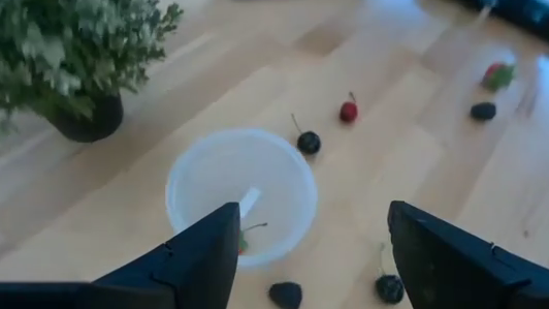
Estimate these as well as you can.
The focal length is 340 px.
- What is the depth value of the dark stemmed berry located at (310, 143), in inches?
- 13.8 inches
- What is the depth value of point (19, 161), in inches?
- 12.5 inches
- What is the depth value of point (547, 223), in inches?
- 13.7 inches
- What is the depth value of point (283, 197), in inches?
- 12.2 inches
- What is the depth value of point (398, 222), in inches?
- 3.4 inches
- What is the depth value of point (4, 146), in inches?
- 12.7 inches
